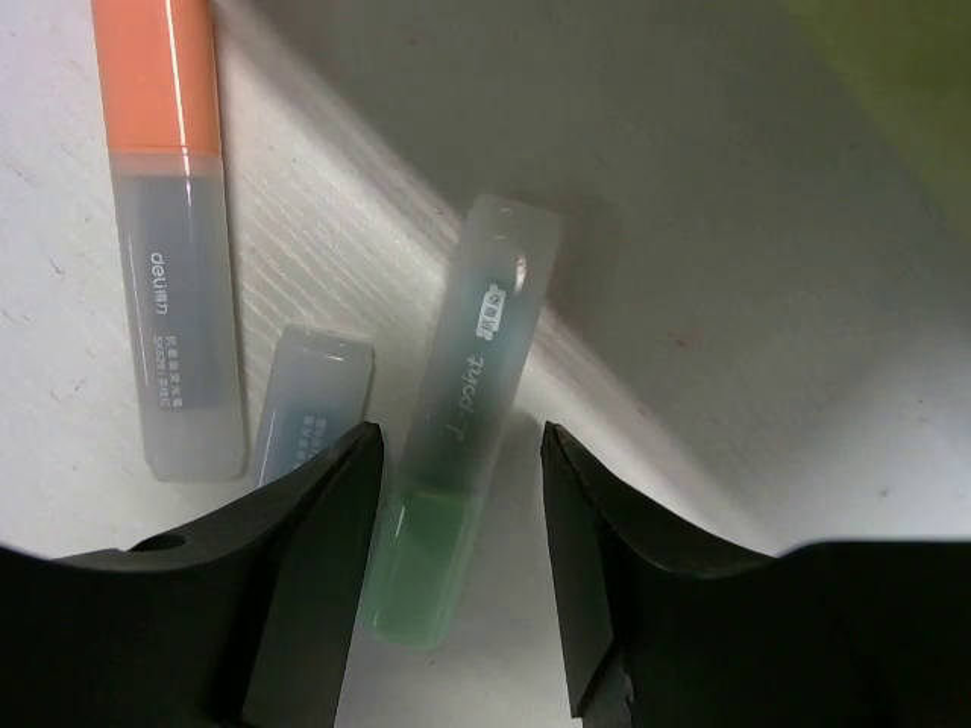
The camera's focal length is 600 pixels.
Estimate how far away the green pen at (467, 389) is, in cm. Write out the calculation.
True span ≈ 12.1 cm
Edges: (395, 643), (520, 203)
Apparent span = sqrt((520 - 395)^2 + (643 - 203)^2) = 457 px
Distance from the camera = focal length * true span / apparent span = 600 * 12.1 / 457 = 15.9 cm
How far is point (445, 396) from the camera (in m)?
0.151
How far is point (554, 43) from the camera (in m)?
0.143
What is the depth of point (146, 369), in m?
0.139
